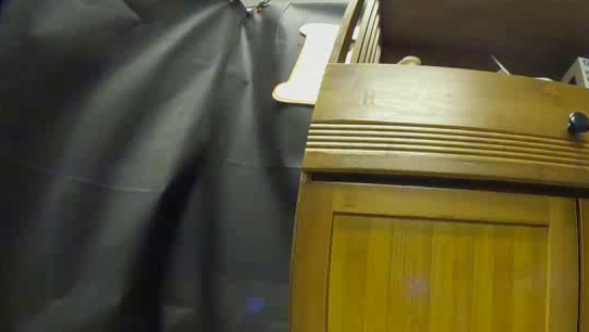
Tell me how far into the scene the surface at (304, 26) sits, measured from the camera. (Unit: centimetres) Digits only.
98.4
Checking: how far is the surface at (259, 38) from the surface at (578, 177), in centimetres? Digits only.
94.8
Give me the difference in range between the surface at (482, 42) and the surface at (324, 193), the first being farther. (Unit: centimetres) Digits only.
38.8
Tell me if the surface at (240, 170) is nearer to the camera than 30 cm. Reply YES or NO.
NO.
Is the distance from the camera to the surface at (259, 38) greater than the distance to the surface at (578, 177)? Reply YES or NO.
YES.
